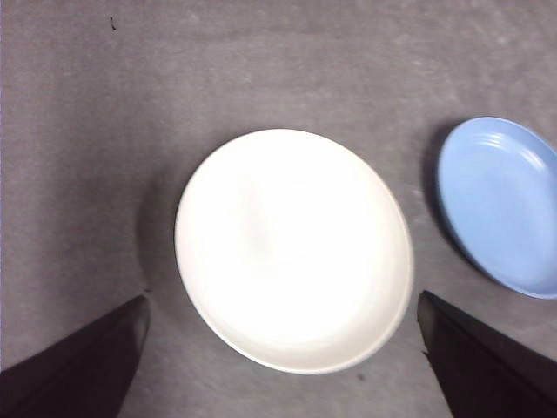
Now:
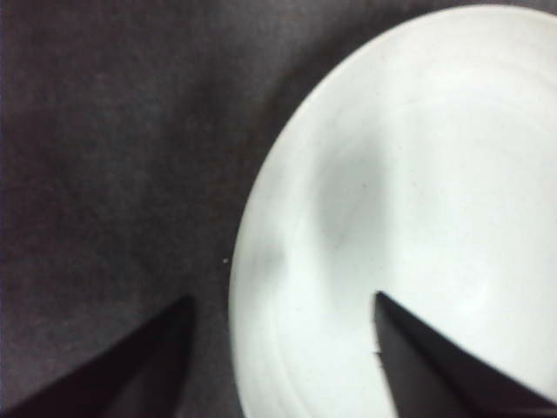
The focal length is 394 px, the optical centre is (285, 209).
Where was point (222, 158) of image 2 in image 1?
[174, 193]
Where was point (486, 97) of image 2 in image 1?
[290, 165]
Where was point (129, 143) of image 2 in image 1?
[135, 187]
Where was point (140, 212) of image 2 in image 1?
[139, 215]
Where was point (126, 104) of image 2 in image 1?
[134, 173]
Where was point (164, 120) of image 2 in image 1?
[150, 179]
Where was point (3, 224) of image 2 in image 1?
[82, 219]
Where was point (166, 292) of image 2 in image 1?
[150, 248]
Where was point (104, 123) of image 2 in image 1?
[125, 180]
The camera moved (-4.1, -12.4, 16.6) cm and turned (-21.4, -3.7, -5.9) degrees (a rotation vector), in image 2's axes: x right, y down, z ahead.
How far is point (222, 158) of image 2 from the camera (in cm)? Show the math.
Match in image 1: (174, 193)
Lens distortion: small
Without the rotation = (174, 193) rotated by (21.4, 3.7, 5.9) degrees = (202, 26)
Shift in y = 26 − 158 = -132 px
Pixels from centre = 26 − 209 = -183 px
Depth = (focal length × move down − pixels from centre × move ahead) ÷ shift = (394 × (-12.4) − (-183) × 16.6) ÷ (-132) = (-4885.6 − (-3037.8)) ÷ (-132) = -1847.8 ÷ (-132) = 14.0 cm
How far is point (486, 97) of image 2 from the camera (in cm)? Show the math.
Match in image 1: (290, 165)
Lens distortion: small
Without the rotation = (290, 165) rotated by (21.4, 3.7, 5.9) degrees = (331, 4)
Shift in x = 331 − 486 = -155 px
Pixels from centre = 331 − 285 = 46 px
Depth = (focal length × move right − pixels from centre × move ahead) ÷ shift = (394 × (-4.1) − 46 × 16.6) ÷ (-155) = (-1615.4 − 763.6) ÷ (-155) = -2379 ÷ (-155) = 15.3 cm
